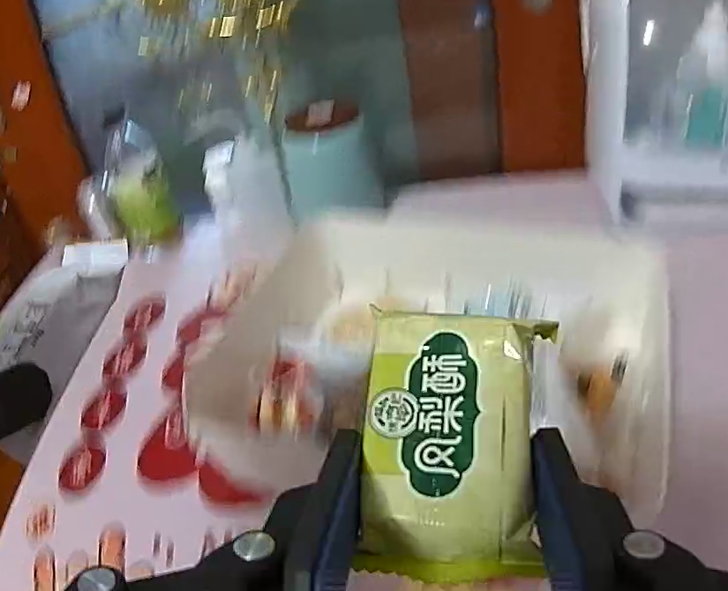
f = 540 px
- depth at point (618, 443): 32 centimetres
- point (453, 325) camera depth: 12 centimetres
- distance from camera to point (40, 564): 35 centimetres
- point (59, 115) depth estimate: 66 centimetres
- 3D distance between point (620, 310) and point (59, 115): 75 centimetres
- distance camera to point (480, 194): 65 centimetres
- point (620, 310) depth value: 42 centimetres
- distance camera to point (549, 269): 43 centimetres
